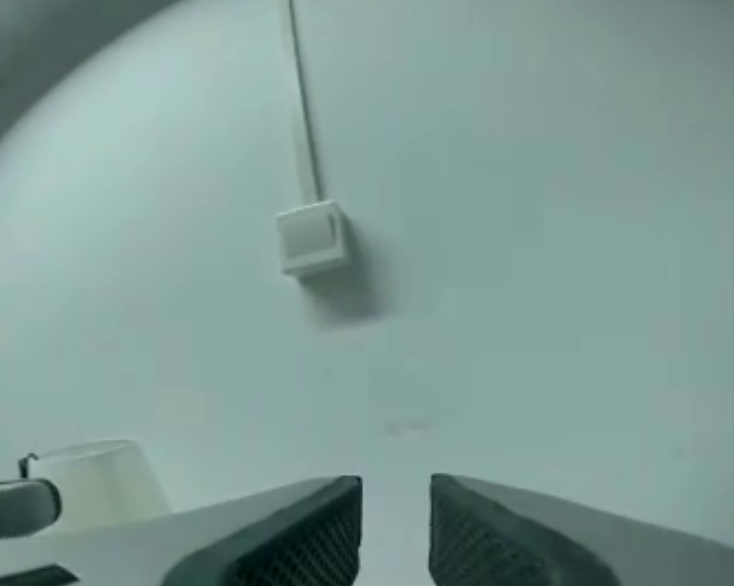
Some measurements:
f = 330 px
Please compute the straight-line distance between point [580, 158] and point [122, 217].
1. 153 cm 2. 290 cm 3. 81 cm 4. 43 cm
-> 3
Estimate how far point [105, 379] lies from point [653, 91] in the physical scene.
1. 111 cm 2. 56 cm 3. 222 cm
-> 1
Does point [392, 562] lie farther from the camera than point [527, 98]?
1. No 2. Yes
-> 1
